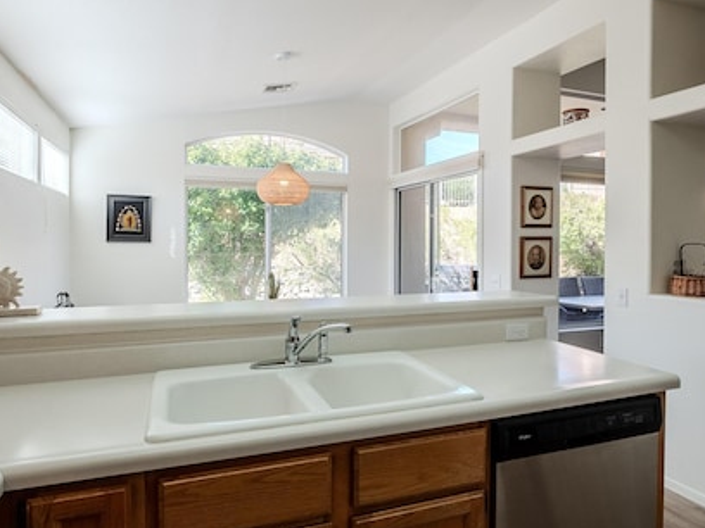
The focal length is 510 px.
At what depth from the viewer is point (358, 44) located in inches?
150

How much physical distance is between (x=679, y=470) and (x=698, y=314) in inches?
33.4

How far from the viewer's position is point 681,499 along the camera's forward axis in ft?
8.50

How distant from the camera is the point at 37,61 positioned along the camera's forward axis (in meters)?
3.40

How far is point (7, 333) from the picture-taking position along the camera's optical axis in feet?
4.93

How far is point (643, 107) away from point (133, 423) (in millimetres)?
2833

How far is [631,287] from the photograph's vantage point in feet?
9.26

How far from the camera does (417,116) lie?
212 inches

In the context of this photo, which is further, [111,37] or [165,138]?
[165,138]

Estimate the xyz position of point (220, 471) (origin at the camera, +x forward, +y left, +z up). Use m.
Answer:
(1.13, 0.29, -0.45)

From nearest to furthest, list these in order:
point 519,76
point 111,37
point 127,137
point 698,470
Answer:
1. point 698,470
2. point 111,37
3. point 519,76
4. point 127,137

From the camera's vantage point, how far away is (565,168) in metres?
4.38

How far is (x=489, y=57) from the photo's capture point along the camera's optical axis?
405cm

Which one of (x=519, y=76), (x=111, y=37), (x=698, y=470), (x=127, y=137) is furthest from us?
(x=127, y=137)

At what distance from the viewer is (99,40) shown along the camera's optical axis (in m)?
3.09

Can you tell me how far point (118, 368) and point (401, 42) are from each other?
3238 mm

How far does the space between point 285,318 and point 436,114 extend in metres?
3.98

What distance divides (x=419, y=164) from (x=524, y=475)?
4538mm

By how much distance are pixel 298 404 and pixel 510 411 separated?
1.98 feet

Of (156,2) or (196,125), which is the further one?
(196,125)

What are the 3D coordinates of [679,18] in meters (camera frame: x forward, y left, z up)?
(2.67, -1.82, 1.37)

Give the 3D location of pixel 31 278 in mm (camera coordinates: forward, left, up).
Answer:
(4102, 2516, -107)

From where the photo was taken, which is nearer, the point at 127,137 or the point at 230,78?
the point at 230,78
